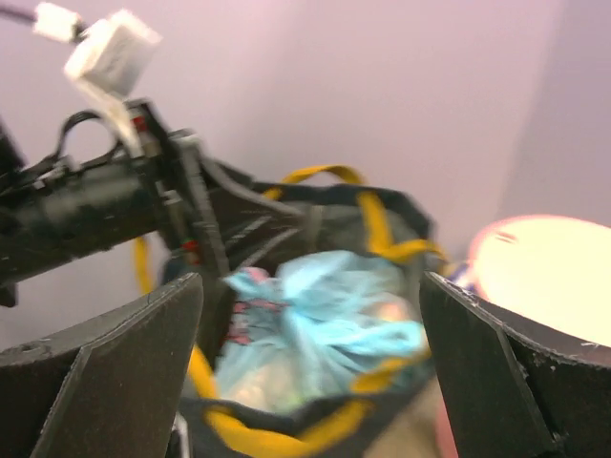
how far is the bags at (x=310, y=363) from the surface at (x=538, y=355) in real life
Report lengths in inches. 13.2 inches
Is the bags at (x=310, y=363) nearer than 9 inches to the camera or not? Write 1 for yes and 0 for no. 0
The surface at (x=128, y=132) or the surface at (x=449, y=412), farther from camera? the surface at (x=128, y=132)
